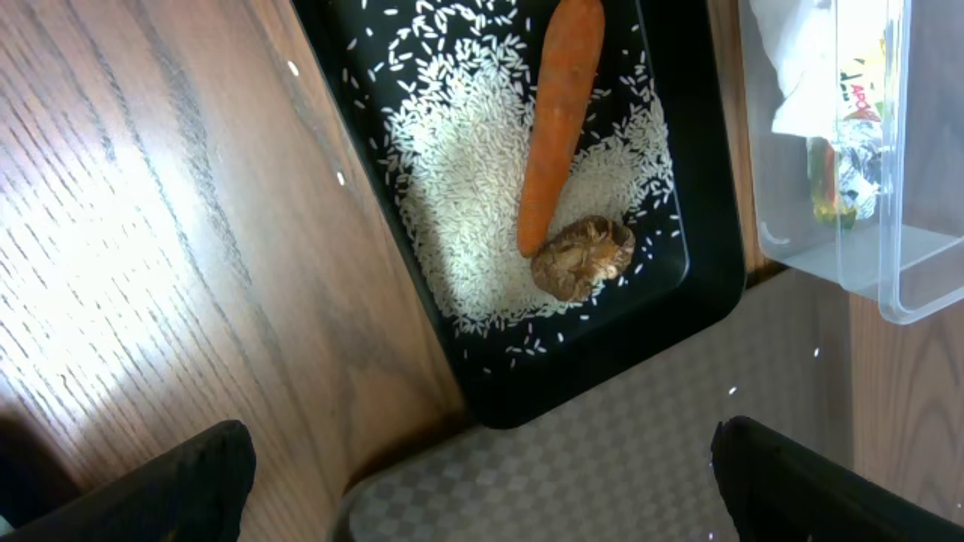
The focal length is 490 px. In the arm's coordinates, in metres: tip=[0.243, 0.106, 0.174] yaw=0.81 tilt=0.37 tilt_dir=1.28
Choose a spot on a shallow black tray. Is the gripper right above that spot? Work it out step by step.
Shallow black tray: at (603, 339)
Going straight down, the gripper lands at: (371, 240)
Gap right in the picture ~ 0.144 m
Gap up in the picture ~ -0.073 m
Picture right, in the arm's axes = (cos(yaw), sin(yaw)) = (cos(0.81), sin(0.81)) = (0.689, 0.724)
Picture up, in the arm's axes = (-sin(yaw), cos(yaw)) = (-0.724, 0.689)
Move = gap right * picture right + gap up * picture up = 0.144 * (0.689, 0.724) + (-0.073) * (-0.724, 0.689) = (0.152, 0.054) m
New position = tip + move = (0.243, 0.106) + (0.152, 0.054) = (0.395, 0.160) m
Distance to move = sqrt(0.152**2 + 0.054**2) = 0.161 m
Lined up (within 0.02 m)? 0.161 >= 0.02, so no
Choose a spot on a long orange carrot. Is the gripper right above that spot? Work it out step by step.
Long orange carrot: at (555, 121)
Going straight down, the gripper lands at: (371, 240)
Gap right in the picture ~ 0.091 m
Gap up in the picture ~ 0.063 m
Picture right, in the arm's axes = (cos(yaw), sin(yaw)) = (cos(0.81), sin(0.81)) = (0.689, 0.724)
Picture up, in the arm's axes = (-sin(yaw), cos(yaw)) = (-0.724, 0.689)
Move = gap right * picture right + gap up * picture up = 0.091 * (0.689, 0.724) + 0.063 * (-0.724, 0.689) = (0.017, 0.109) m
New position = tip + move = (0.243, 0.106) + (0.017, 0.109) = (0.260, 0.215) m
Distance to move = sqrt(0.017**2 + 0.109**2) = 0.110 m
Lined up (within 0.02 m)? 0.110 >= 0.02, so no
